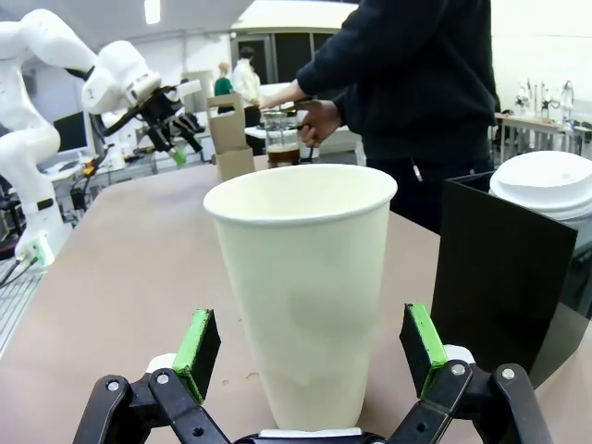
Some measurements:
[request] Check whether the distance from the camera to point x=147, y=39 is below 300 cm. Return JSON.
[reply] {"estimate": false}
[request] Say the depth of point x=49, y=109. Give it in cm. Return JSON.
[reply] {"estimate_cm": 478.4}
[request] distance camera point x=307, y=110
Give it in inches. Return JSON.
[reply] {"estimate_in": 32.1}
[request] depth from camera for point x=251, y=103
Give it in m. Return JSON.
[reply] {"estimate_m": 4.281}
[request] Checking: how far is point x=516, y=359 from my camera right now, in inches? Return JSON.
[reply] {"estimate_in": 7.1}
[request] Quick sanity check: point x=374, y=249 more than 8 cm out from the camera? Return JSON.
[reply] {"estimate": true}
